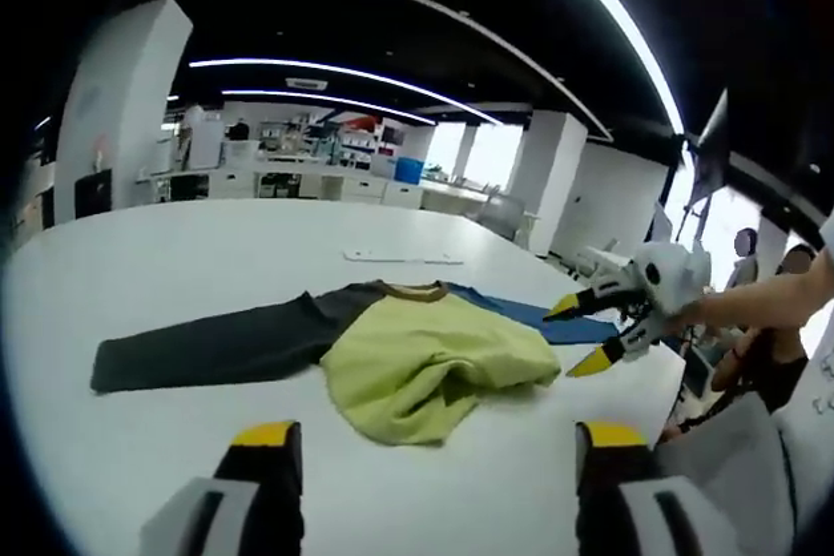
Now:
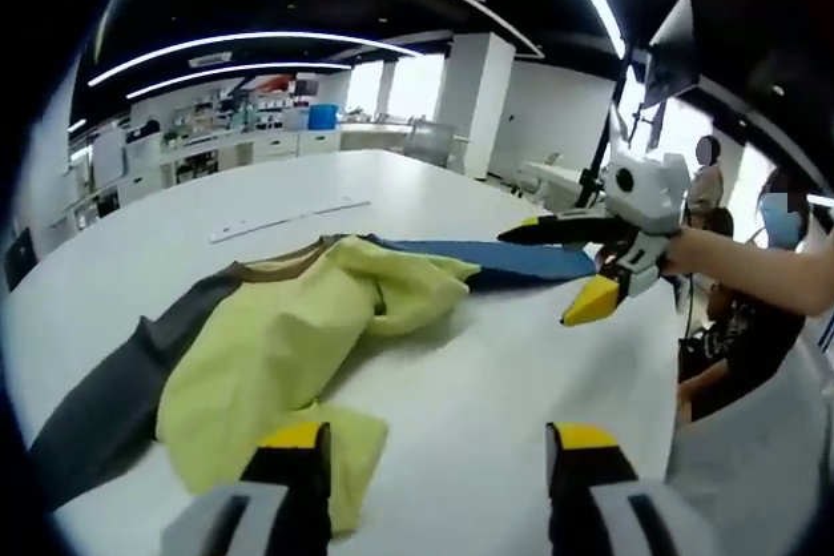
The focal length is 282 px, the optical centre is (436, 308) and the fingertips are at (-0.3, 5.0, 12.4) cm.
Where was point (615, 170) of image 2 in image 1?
[645, 264]
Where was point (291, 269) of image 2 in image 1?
[424, 296]
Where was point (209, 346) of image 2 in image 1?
[371, 326]
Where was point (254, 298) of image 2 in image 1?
[398, 308]
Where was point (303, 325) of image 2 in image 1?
[437, 339]
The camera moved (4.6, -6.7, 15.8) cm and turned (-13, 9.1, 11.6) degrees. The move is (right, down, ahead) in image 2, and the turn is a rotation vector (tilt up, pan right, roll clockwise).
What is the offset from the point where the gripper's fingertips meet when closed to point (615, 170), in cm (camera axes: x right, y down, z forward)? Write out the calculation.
In image 1: (645, 264)
Lens distortion: too large to triangulate
Depth by eye ~ 19.5 cm
Right of the camera ~ 16.3 cm
Down from the camera ~ -12.5 cm
From the fingertips = (right, down, depth) - fingertips = (16.3, -12.5, 19.5) - (-0.3, 5.0, 12.4) = (16.6, -17.5, 7.1) cm
Is that point where the fingertips would close? no
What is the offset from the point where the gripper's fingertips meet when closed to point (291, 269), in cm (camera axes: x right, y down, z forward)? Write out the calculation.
In image 1: (424, 296)
Lens distortion: too large to triangulate
Depth by eye ~ 27.3 cm
Right of the camera ~ -15.6 cm
Down from the camera ~ -4.3 cm
From the fingertips = (right, down, depth) - fingertips = (-15.6, -4.3, 27.3) - (-0.3, 5.0, 12.4) = (-15.3, -9.3, 14.9) cm
Is that point where the fingertips would close? no
